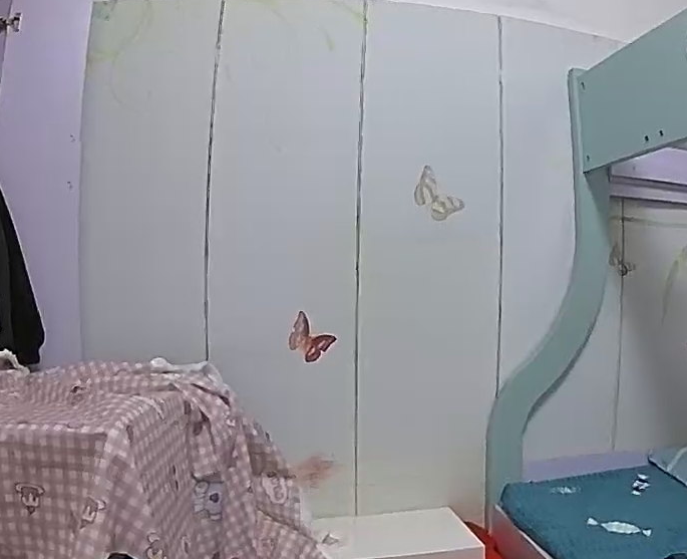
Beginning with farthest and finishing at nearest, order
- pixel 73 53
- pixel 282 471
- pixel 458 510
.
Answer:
pixel 458 510 > pixel 73 53 > pixel 282 471

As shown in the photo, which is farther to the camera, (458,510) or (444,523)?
(458,510)

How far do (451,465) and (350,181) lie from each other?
32.74 inches

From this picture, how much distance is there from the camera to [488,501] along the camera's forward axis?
5.394ft

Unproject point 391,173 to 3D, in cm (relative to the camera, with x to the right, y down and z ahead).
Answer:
(12.6, -28.9, 164.9)

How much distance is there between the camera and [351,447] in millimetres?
1625

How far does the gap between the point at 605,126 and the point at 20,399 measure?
152.3cm

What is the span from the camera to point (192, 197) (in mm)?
1587

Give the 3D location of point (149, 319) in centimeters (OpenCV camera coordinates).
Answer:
(-50.9, 9.3, 156.4)

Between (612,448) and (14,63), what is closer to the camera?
(14,63)

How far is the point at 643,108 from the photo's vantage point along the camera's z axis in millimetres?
1331

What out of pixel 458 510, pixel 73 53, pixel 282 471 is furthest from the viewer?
pixel 458 510

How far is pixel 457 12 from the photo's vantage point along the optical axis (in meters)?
1.682

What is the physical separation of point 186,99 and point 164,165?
0.187 metres

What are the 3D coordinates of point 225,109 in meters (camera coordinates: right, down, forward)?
(-0.320, -0.462, 1.603)

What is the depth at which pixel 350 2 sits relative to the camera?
164.9 centimetres

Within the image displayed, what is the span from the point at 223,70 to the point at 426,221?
2.283ft

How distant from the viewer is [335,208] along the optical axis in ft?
5.355

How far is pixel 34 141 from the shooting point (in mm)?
1461

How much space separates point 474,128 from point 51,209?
1154 mm

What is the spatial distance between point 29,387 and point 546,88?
1.562 meters

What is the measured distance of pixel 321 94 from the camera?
163.2 cm

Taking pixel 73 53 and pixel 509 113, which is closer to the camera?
pixel 73 53
